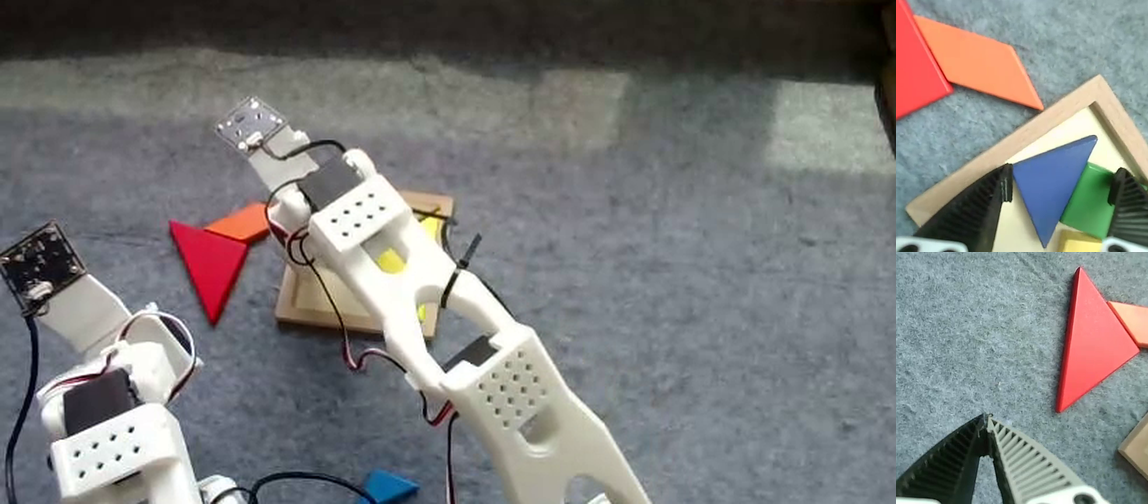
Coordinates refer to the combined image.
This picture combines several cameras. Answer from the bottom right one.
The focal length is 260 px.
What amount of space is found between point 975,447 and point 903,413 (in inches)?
2.75

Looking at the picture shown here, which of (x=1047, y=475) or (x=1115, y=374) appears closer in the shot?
(x=1047, y=475)

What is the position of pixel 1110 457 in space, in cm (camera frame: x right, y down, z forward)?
(5.7, 5.2, 17.4)

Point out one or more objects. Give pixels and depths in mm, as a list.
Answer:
- carpet (933, 331): 163 mm
- red triangle (1092, 342): 170 mm

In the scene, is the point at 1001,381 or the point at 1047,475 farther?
the point at 1001,381

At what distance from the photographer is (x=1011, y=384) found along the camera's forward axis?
0.168 meters

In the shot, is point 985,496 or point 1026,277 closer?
point 985,496

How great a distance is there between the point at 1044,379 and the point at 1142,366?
68mm

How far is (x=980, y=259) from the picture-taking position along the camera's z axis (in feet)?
0.570

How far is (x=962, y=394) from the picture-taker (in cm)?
16.2

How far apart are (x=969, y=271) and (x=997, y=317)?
0.035 metres

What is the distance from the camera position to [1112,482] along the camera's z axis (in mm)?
172

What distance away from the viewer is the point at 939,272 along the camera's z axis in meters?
0.168

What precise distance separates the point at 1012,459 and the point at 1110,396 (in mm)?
105

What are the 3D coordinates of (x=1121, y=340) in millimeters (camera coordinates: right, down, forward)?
(63, -24, 174)

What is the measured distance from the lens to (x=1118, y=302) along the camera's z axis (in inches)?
7.31

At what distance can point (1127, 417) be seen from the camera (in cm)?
17.9

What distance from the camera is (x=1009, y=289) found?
175 millimetres
